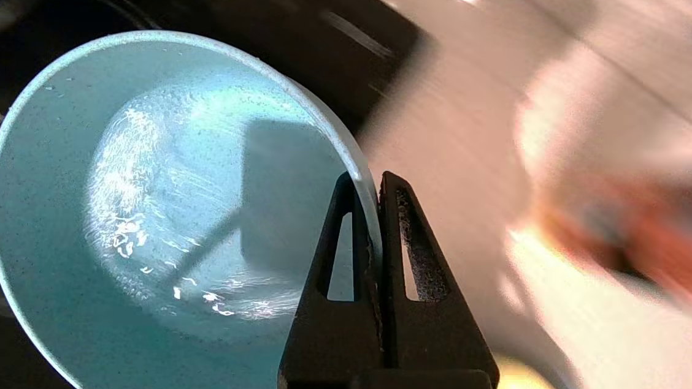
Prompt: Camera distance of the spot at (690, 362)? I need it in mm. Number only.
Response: 257

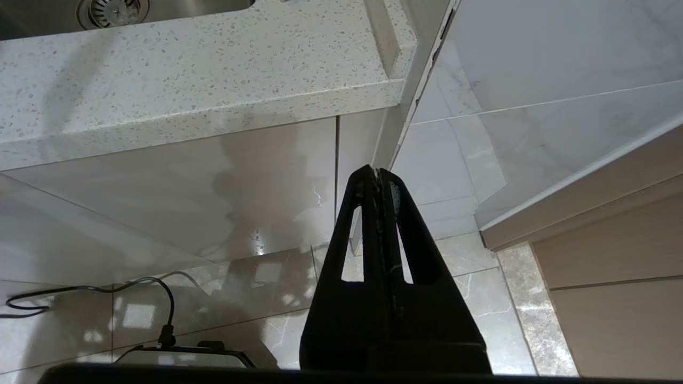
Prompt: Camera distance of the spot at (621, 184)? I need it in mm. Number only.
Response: 548

